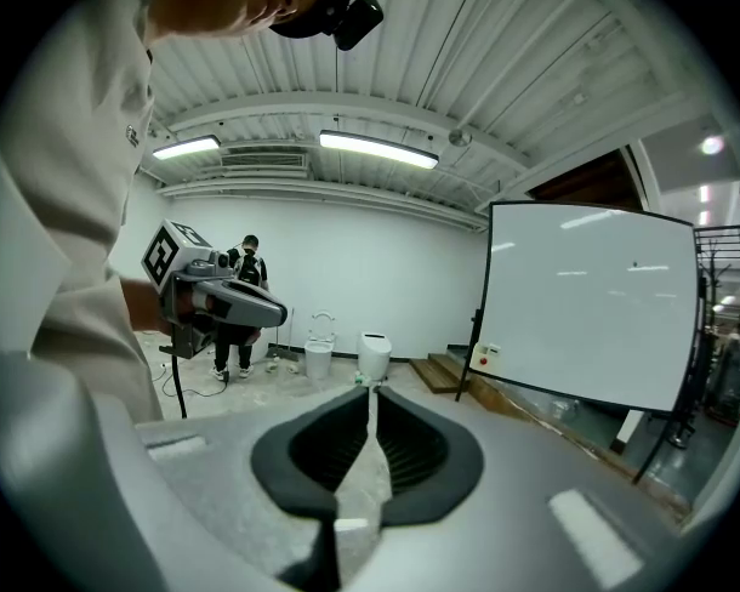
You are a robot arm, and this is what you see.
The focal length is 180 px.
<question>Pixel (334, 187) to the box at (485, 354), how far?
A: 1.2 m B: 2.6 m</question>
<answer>B</answer>
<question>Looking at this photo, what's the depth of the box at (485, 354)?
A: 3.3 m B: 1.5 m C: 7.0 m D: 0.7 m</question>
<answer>D</answer>
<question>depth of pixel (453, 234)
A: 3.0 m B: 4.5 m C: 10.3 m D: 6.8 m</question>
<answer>A</answer>
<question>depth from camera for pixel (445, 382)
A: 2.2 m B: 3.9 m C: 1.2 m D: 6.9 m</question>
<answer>A</answer>
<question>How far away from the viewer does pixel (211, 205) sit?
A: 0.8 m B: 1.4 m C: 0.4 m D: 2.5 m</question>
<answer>D</answer>
